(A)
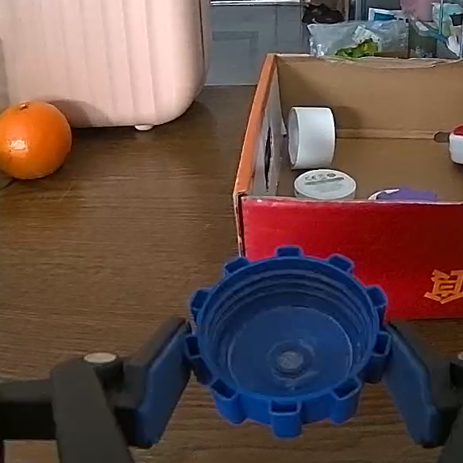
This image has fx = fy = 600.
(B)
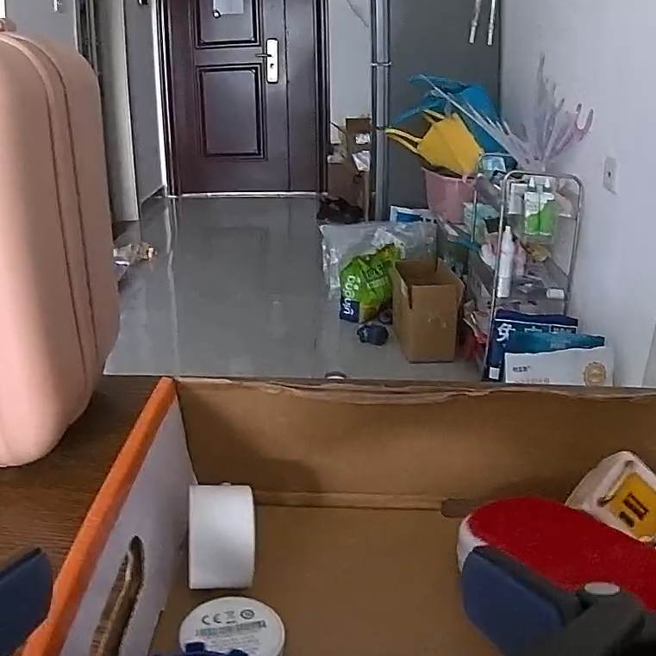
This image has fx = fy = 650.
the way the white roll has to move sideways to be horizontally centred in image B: right.
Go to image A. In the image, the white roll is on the right.
